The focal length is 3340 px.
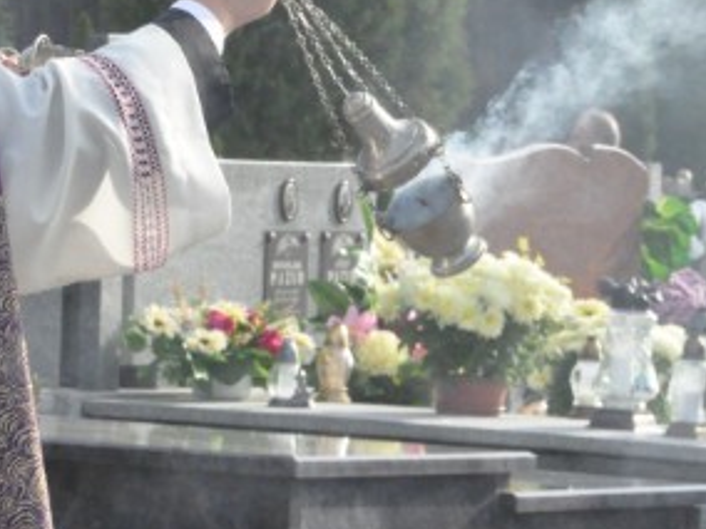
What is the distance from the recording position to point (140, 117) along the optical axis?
4.37 metres

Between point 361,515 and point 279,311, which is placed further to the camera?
point 279,311

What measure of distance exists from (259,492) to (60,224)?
5020 mm

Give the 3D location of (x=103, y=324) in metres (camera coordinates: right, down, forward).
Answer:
(-1.01, 0.24, 13.53)

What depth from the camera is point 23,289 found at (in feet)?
14.4

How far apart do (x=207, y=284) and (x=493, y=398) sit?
3.05 meters

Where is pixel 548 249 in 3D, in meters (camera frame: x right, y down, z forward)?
(1.17, -0.09, 20.08)

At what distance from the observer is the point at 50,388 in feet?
44.4

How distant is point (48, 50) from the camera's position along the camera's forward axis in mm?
9460

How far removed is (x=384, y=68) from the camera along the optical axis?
121 feet

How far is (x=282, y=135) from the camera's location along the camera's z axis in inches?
1332

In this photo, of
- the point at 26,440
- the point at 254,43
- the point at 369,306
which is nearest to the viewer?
the point at 26,440

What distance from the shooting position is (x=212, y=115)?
4512 mm

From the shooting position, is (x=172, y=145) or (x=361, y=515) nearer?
(x=172, y=145)

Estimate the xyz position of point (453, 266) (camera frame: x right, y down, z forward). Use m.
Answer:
(0.32, 0.01, 10.75)

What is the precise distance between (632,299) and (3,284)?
312 inches

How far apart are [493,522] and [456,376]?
233cm

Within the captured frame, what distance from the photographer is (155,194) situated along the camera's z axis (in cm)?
438

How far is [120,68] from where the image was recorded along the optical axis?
441 centimetres

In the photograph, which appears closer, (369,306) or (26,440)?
(26,440)

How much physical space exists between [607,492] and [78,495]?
1.57 meters

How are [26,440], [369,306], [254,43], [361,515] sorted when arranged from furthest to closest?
1. [254,43]
2. [369,306]
3. [361,515]
4. [26,440]

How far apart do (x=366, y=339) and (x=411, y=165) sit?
441cm
